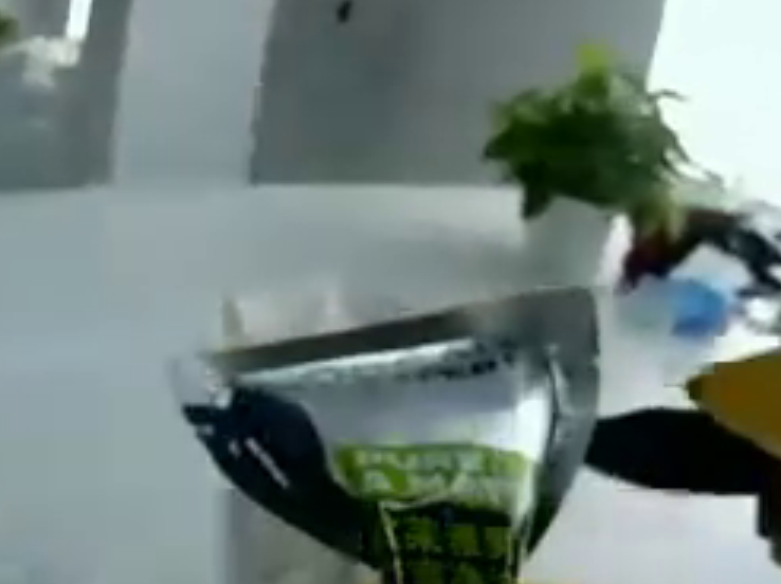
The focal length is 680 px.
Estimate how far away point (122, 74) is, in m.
2.40
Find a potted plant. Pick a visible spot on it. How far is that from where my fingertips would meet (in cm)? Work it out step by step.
Where the fingertips would meet: at (410, 565), depth ≈ 12.4 cm
Potted plant: at (588, 144), depth ≈ 99.4 cm
Ahead = object depth - fingertip depth = 99.4 - 12.4 = 87.0 cm
Right of the fingertips ≈ 25.5 cm
Down from the fingertips ≈ -29.8 cm
Distance = √(ahead² + right² + down²) = √(87.0² + 25.5² + (-29.8)²) = 95.4 cm
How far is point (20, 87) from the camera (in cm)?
108.1
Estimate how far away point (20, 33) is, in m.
4.24
